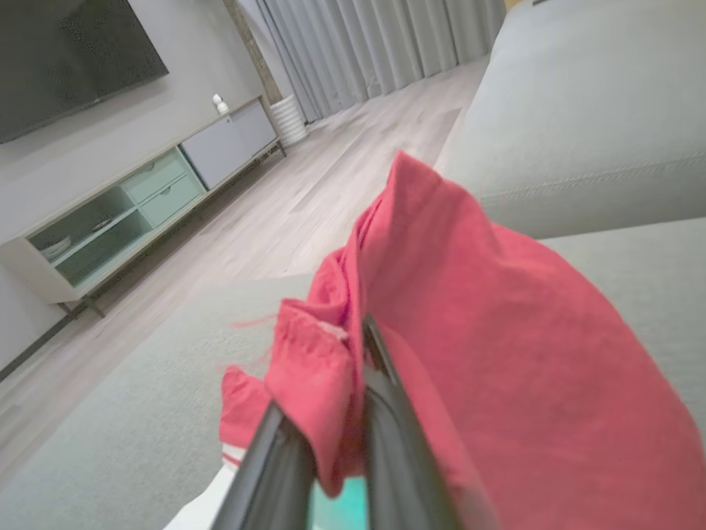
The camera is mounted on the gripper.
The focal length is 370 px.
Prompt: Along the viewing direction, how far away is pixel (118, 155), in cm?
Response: 228.4 cm

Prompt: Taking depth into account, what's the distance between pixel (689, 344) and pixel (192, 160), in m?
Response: 2.507 m

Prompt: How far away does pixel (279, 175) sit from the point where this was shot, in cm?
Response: 268.5 cm

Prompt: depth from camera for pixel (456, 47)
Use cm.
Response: 326.1 cm

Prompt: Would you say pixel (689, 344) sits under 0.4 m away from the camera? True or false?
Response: true

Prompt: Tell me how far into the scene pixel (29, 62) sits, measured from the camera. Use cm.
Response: 184.5 cm

